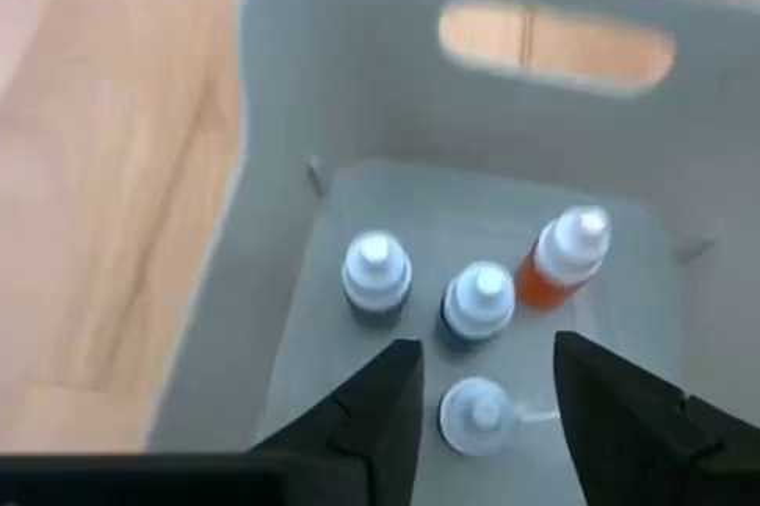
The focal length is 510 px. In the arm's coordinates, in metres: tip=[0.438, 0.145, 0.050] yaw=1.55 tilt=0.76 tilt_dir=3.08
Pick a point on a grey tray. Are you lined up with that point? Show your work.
Grey tray: at (752, 215)
Spot straight below the gripper: (476, 377)
Error right in the picture ≈ 0.072 m
Error up in the picture ≈ 0.041 m
Picture right, in the arm's axes = (cos(yaw), sin(yaw)) = (cos(1.55), sin(1.55)) = (0.021, 1.000)
Picture up, in the arm's axes = (-sin(yaw), cos(yaw)) = (-1.000, 0.021)
Move = error right * picture right + error up * picture up = 0.072 * (0.021, 1.000) + 0.041 * (-1.000, 0.021) = (-0.039, 0.073) m
Target = tip + move = (0.438, 0.145) + (-0.039, 0.073) = (0.399, 0.218) m
Distance to move = sqrt((-0.039)^2 + 0.073^2) = 0.083 m
Lined up (within 0.02 m)? 0.083 >= 0.02, so no
